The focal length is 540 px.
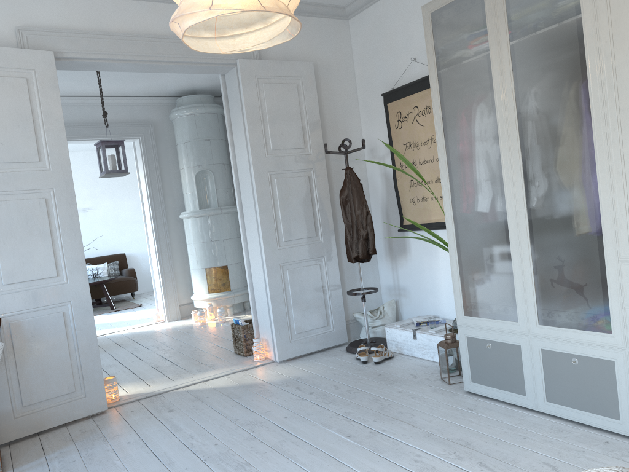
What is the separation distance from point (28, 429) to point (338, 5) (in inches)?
152

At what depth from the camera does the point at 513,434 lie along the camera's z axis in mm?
2511

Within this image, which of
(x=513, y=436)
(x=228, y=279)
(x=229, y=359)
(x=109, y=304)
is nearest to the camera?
(x=513, y=436)

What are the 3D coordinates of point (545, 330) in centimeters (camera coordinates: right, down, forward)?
(110, 40, 261)

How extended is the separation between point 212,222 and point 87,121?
189cm

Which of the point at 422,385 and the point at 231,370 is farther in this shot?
the point at 231,370

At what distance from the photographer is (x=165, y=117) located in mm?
6939

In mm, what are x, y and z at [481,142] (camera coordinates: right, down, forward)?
(1615, -1000, 5253)

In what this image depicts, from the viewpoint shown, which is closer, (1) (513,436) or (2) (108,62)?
(1) (513,436)

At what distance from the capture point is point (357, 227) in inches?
165

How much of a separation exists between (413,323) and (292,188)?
1.41 m

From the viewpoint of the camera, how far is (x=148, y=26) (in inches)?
151

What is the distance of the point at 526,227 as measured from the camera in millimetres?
2618

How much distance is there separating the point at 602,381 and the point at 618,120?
1.13 m

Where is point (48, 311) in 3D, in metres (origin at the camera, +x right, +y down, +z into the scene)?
(-1.65, 0.41, 3.37)

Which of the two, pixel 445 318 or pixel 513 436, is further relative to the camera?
pixel 445 318

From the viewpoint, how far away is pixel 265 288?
4.28 metres

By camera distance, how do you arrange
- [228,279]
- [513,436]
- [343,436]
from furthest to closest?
[228,279] → [343,436] → [513,436]

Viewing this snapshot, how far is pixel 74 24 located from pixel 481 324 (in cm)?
318

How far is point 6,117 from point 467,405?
10.3 feet

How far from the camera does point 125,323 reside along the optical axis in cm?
719

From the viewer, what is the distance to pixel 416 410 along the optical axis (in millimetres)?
2941

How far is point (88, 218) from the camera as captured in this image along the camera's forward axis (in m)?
10.2
